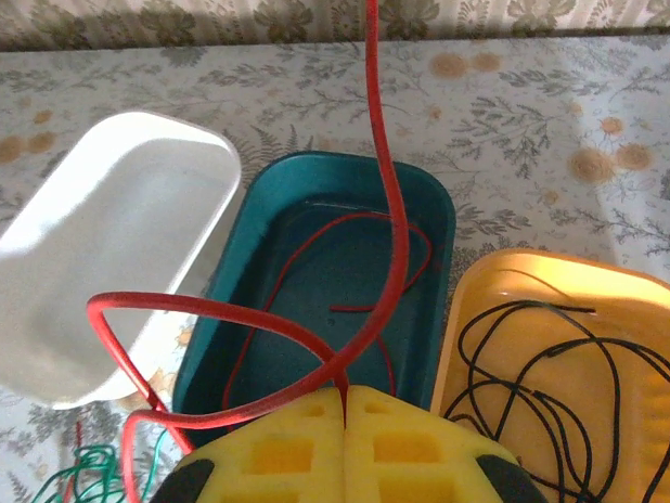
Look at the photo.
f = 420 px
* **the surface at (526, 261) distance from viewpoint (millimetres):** 301
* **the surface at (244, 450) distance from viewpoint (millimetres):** 67
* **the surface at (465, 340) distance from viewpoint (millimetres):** 333
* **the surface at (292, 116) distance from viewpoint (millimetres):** 448
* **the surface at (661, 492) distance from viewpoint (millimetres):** 259
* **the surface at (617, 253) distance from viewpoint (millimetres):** 353
